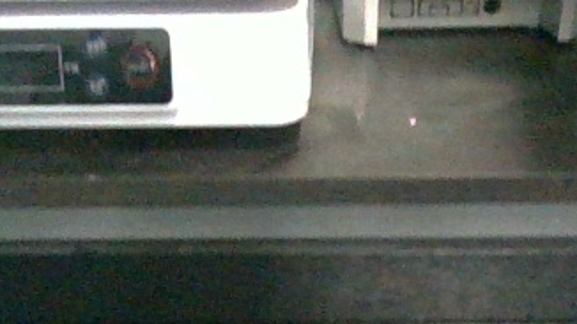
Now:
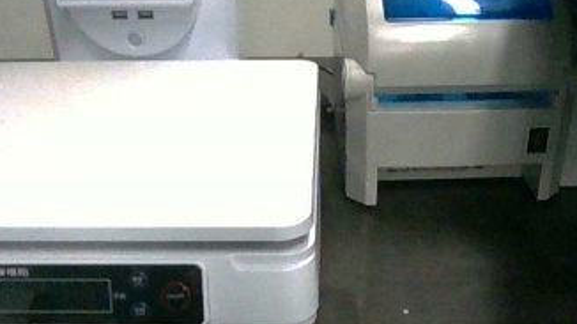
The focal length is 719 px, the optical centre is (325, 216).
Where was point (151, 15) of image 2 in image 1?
out of view
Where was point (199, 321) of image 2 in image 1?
[166, 99]
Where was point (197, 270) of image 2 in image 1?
[164, 35]
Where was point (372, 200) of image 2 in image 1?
[372, 39]
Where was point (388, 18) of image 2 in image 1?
out of view
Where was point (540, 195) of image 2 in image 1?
[561, 34]
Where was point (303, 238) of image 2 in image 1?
out of view
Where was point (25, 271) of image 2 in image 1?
out of view
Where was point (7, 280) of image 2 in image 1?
out of view
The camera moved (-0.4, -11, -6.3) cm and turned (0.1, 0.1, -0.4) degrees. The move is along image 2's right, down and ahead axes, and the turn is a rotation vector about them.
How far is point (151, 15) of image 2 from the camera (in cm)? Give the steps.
Same point in image 1: out of view, so can't triangulate
Depth ≈ 65.9 cm
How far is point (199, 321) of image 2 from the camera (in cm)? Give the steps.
Same point in image 1: (166, 99)
Lens distortion: small
With the camera's turn undone = (166, 99) rotated by (-0.1, -0.1, 0.4) degrees = (166, 99)
Shift in y = 99 - 321 = -222 px
Pixels from centre = 99 - 216 = -117 px
Depth = (focal length · move down - pixels from centre · move ahead) / shift = (719 · (-11) - (-117) · (-6.3)) / (-222) = (-7909 - 737.1) / (-222) = -8646.1 / (-222) = 38.9 cm
